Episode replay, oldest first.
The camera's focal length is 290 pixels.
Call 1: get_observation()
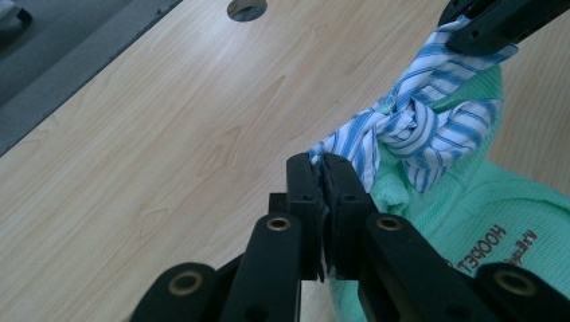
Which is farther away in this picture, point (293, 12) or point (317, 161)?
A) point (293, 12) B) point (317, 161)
A) point (293, 12)
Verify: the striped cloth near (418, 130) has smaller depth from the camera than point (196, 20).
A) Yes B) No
A) Yes
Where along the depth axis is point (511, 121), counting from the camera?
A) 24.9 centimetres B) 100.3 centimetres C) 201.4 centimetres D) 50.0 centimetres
A) 24.9 centimetres
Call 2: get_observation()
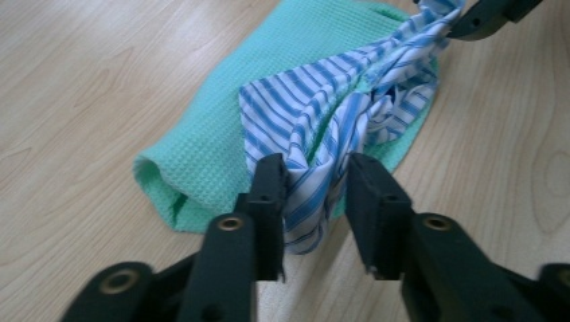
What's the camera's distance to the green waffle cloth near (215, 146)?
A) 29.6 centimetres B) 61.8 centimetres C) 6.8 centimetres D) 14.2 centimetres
D) 14.2 centimetres
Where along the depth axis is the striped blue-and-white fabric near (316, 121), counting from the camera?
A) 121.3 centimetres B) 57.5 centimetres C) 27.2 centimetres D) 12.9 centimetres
D) 12.9 centimetres
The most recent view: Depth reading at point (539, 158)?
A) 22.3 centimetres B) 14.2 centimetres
B) 14.2 centimetres
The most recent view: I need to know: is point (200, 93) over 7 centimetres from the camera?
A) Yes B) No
A) Yes
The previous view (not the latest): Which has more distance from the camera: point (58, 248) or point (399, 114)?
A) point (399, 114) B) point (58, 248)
B) point (58, 248)
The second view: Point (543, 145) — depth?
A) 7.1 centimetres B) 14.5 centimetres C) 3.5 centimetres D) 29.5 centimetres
B) 14.5 centimetres
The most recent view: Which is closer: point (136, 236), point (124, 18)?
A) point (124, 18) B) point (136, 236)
B) point (136, 236)
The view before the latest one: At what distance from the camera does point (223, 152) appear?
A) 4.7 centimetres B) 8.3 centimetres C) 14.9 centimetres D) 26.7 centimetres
D) 26.7 centimetres
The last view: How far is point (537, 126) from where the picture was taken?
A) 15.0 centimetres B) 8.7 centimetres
A) 15.0 centimetres
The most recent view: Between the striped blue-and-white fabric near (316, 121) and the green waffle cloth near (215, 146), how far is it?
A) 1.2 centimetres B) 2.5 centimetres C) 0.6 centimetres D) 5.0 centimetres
D) 5.0 centimetres
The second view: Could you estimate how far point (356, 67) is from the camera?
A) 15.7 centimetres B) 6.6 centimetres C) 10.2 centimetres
A) 15.7 centimetres
